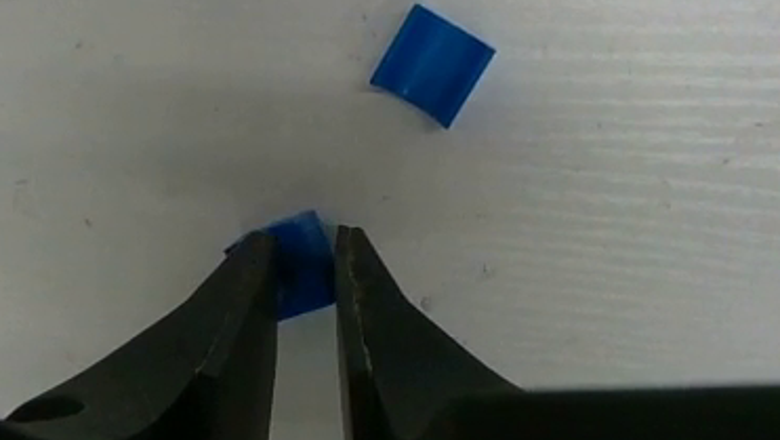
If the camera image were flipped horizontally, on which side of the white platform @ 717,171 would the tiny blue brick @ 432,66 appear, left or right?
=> right
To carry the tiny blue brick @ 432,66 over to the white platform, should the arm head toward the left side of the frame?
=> no
